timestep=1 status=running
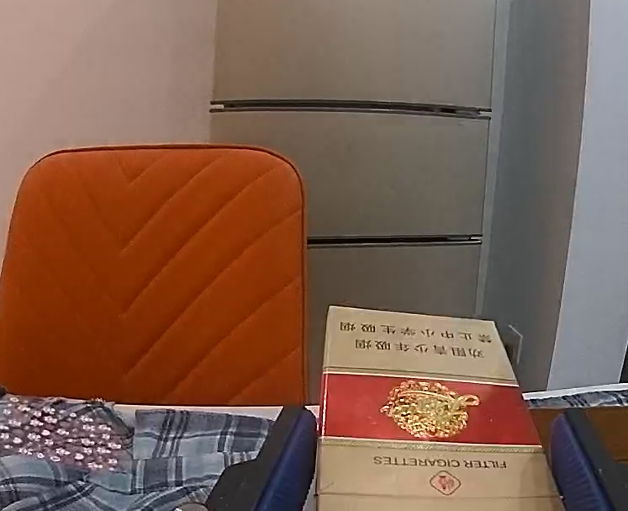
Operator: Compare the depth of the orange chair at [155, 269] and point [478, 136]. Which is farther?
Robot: point [478, 136]
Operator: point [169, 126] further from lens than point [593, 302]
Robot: yep
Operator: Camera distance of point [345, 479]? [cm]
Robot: 10.3 centimetres
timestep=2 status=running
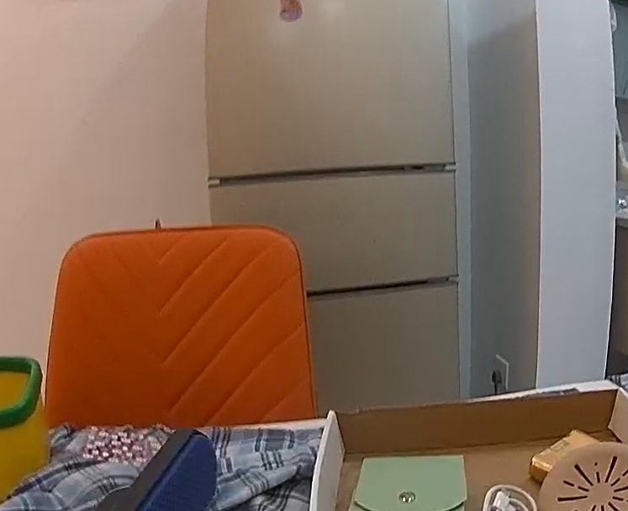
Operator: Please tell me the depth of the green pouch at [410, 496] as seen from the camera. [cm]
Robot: 28.4 centimetres
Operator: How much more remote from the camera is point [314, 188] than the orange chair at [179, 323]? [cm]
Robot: 46.8 centimetres
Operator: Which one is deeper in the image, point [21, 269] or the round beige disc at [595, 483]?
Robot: point [21, 269]
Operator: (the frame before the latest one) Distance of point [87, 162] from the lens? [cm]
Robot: 47.8 centimetres
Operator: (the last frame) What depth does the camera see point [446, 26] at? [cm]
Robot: 101.8 centimetres
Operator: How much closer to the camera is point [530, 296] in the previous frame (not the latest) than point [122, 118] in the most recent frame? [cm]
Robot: 21.1 centimetres
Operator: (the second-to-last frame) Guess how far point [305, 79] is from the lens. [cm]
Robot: 87.4 centimetres
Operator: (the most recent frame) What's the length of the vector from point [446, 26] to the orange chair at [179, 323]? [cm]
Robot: 84.1 centimetres
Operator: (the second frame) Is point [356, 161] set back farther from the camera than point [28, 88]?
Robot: nope
